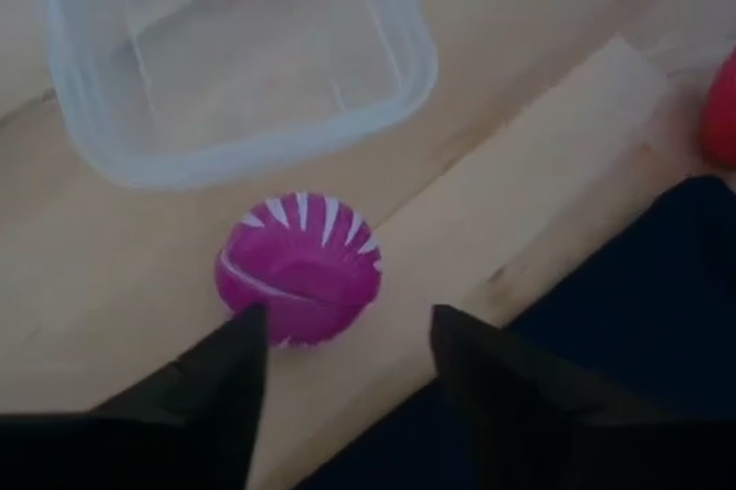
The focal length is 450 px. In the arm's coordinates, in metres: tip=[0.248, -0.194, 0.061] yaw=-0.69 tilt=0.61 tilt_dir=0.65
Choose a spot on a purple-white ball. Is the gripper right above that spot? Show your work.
Purple-white ball: at (296, 269)
Spot straight below the gripper: (322, 337)
Gap right in the image ≈ -0.009 m
Gap up in the image ≈ 0.021 m
Image right, in the arm's axes = (cos(yaw), sin(yaw)) = (cos(-0.69), sin(-0.69)) = (0.771, -0.637)
Image up, in the arm's axes = (-sin(yaw), cos(yaw)) = (0.637, 0.771)
Move = gap right × image right + gap up × image up = -0.009 × (0.771, -0.637) + 0.021 × (0.637, 0.771) = (0.006, 0.022) m
New position = tip + move = (0.248, -0.194) + (0.006, 0.022) = (0.254, -0.172) m
Distance to move = √(0.006² + 0.022²) = 0.023 m
Lined up (within 0.02 m)? 0.023 ≥ 0.02, so no
